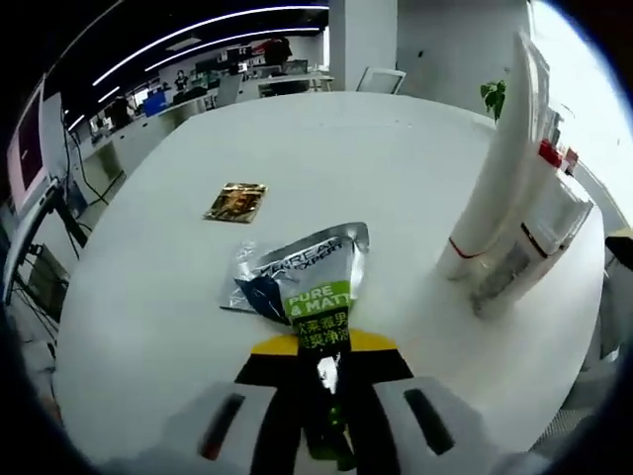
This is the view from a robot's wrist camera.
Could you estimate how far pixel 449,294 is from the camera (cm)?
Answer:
14.2 cm
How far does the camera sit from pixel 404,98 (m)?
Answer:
0.787 m
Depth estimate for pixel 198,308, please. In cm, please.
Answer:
13.9 cm
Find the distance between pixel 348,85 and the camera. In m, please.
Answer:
2.157 m
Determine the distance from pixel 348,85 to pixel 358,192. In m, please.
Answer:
2.718 m
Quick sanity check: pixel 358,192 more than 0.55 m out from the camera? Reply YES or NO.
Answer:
NO
